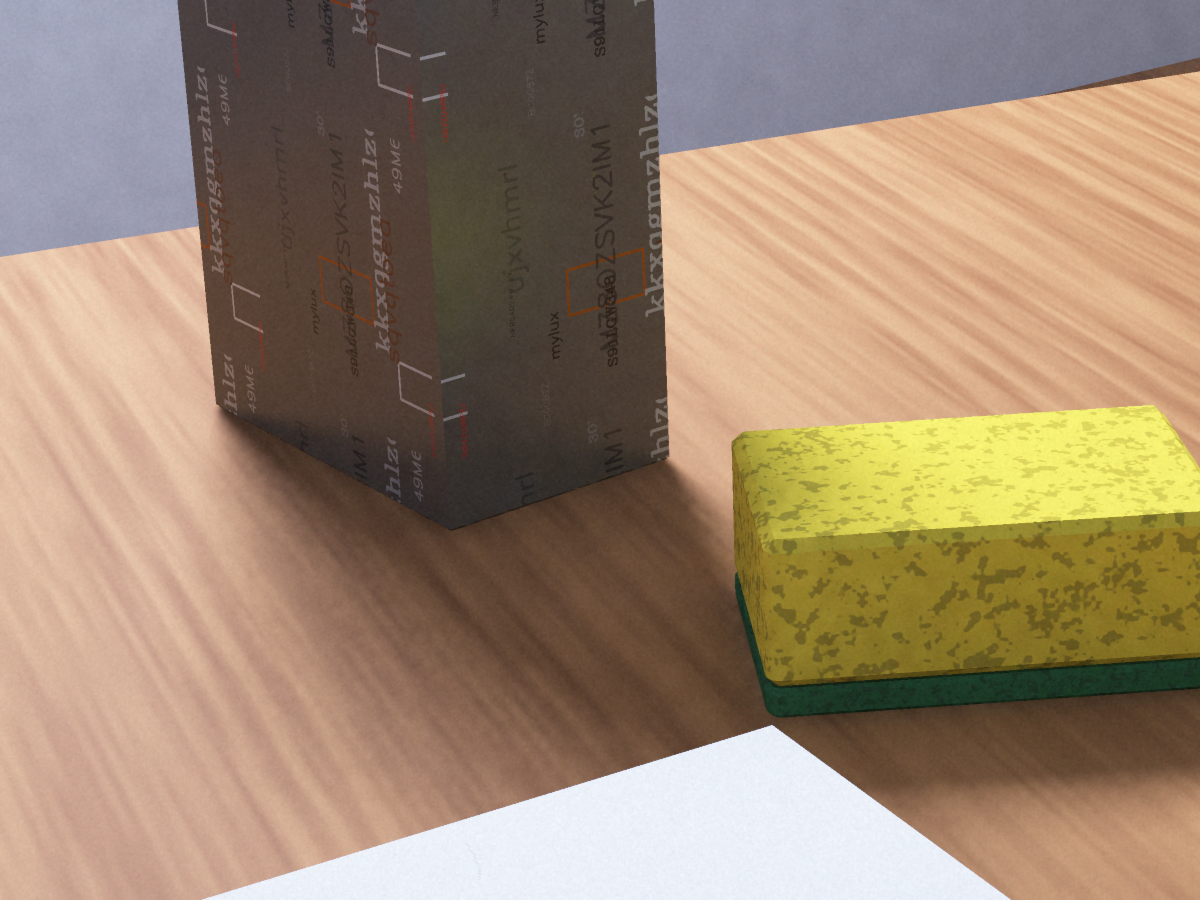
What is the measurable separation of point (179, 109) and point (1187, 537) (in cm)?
306.8

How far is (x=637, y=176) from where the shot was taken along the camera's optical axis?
2.098 ft

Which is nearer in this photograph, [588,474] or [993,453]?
[993,453]

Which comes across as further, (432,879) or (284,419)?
(284,419)

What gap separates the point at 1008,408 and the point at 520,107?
0.475 ft

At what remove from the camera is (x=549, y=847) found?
1.451 ft

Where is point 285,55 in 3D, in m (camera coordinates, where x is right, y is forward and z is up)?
(-0.067, 0.639, 0.084)

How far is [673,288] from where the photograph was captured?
77.3cm

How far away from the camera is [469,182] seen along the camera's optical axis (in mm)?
613

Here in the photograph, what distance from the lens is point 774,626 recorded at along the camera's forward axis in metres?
0.545

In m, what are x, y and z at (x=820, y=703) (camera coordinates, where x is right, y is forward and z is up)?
(0.040, 0.552, -0.046)

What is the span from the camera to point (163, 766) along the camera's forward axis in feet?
1.790

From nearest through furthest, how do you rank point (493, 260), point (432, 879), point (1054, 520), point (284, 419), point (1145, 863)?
point (432, 879), point (1145, 863), point (1054, 520), point (493, 260), point (284, 419)

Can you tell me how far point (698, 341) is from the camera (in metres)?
0.737

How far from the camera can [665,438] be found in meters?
0.666

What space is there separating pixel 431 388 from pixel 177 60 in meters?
2.947

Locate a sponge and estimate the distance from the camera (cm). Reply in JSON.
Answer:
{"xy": [968, 560], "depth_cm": 54.3}

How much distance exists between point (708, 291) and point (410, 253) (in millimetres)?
165
